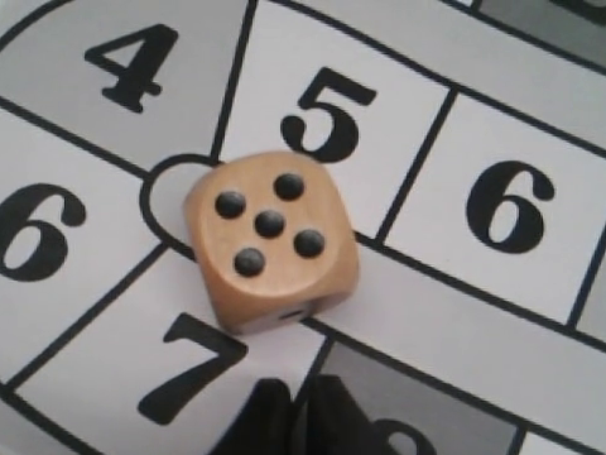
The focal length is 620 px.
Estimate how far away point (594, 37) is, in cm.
15.9
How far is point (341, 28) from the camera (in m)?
0.155
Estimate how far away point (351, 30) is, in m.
0.155
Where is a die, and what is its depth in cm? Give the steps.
Position in the image: (270, 239)
Edges: (197, 262), (347, 213)
Apparent span = √((347 − 197)² + (262 − 213)²) = 158 px
Actual span ≈ 2.9 cm
Depth = focal length × actual span / apparent span = 620 × 2.9 / 158 = 11.4 cm
